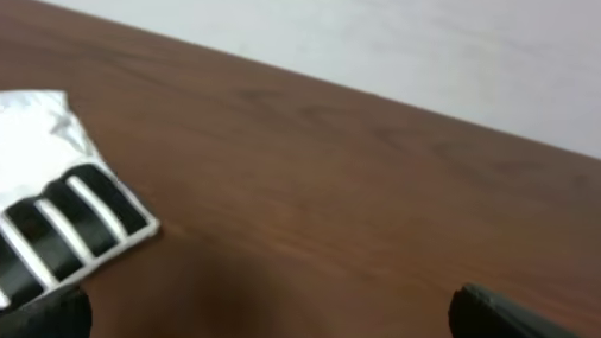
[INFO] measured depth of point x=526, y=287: 45.0 cm
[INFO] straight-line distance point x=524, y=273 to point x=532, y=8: 35.5 cm
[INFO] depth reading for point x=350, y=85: 64.2 cm
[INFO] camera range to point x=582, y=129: 67.8 cm
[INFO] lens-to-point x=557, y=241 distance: 52.2 cm
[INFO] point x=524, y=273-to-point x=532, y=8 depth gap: 8.2 cm
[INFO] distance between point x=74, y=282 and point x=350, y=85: 49.5 cm
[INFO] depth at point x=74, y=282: 28.1 cm
